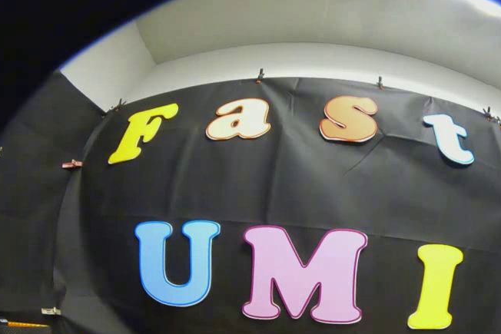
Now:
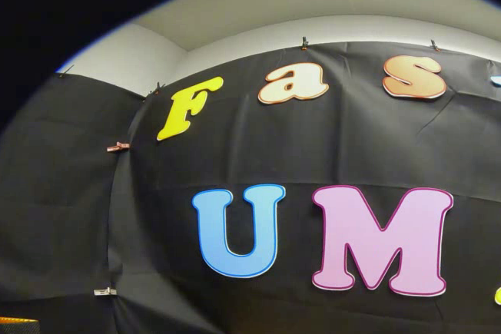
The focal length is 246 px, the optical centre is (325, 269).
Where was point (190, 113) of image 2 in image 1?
[142, 139]
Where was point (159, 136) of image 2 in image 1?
[110, 159]
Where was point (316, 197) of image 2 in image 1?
[247, 236]
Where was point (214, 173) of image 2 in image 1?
[157, 205]
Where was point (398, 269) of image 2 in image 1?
[318, 301]
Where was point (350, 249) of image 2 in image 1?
[276, 283]
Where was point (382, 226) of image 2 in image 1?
[303, 263]
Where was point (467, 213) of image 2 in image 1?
[380, 250]
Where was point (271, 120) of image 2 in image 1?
[214, 156]
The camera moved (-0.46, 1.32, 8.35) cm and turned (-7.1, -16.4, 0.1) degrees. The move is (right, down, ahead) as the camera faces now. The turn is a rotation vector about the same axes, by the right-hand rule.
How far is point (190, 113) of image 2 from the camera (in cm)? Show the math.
Match in image 1: (142, 139)
Lens distortion: too large to triangulate
Depth ≈ 68.5 cm
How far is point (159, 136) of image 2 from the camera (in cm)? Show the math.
Match in image 1: (110, 159)
Lens distortion: too large to triangulate
Depth ≈ 73.7 cm
